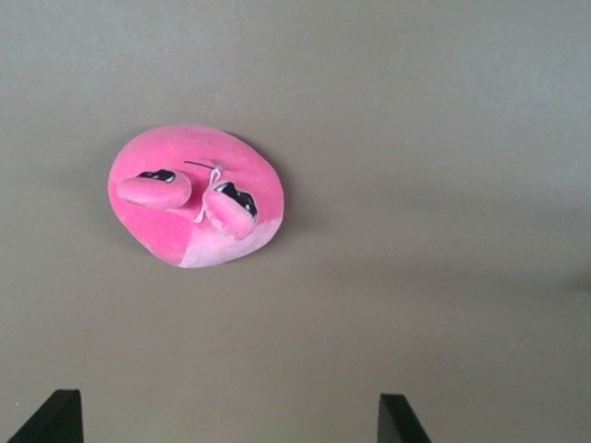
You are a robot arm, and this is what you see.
Prompt: If this image were projected onto a see-through screen, is the ear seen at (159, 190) on the left or right for viewers behind the screen?
Response: right

Prompt: Say someone nudges the ear straight away from the middle of the picture. Would it slide left or right?
Response: left

